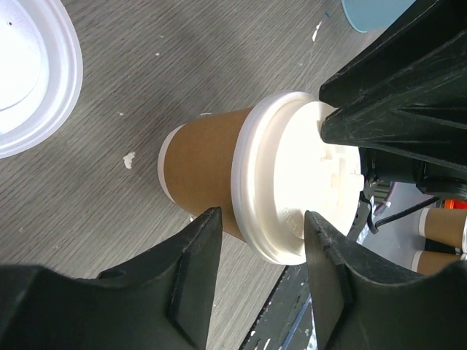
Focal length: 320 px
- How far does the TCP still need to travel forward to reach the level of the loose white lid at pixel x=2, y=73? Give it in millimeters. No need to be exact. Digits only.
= 39
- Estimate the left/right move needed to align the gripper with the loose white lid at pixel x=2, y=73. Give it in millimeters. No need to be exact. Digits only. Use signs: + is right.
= -113
